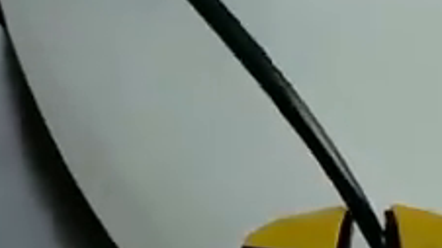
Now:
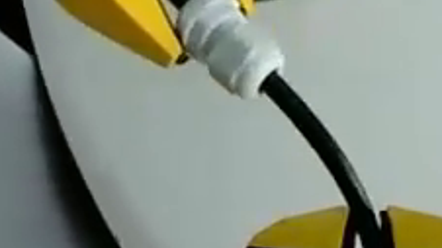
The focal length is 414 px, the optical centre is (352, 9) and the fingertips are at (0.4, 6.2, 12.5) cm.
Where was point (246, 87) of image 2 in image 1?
out of view
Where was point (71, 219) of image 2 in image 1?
[43, 182]
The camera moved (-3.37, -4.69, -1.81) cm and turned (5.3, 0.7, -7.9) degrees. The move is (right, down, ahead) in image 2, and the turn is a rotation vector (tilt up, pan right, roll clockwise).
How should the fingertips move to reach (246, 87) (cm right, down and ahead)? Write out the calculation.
Match in image 1: out of view, so can't triangulate
Depth ≈ 11.2 cm
Right of the camera ≈ -3.0 cm
Down from the camera ≈ 2.2 cm
From the fingertips = (right, down, depth) − fingertips = (-3.0, 2.2, 11.2) − (0.4, 6.2, 12.5) = (-3.4, -4.0, -1.3) cm
Between the fingers? no
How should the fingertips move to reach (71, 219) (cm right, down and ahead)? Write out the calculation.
Match in image 1: (43, 182)
Lens distortion: too large to triangulate
Depth ≈ 20.6 cm
Right of the camera ≈ -19.1 cm
Down from the camera ≈ 14.3 cm
From the fingertips = (right, down, depth) − fingertips = (-19.1, 14.3, 20.6) − (0.4, 6.2, 12.5) = (-19.5, 8.1, 8.1) cm
Between the fingers? no
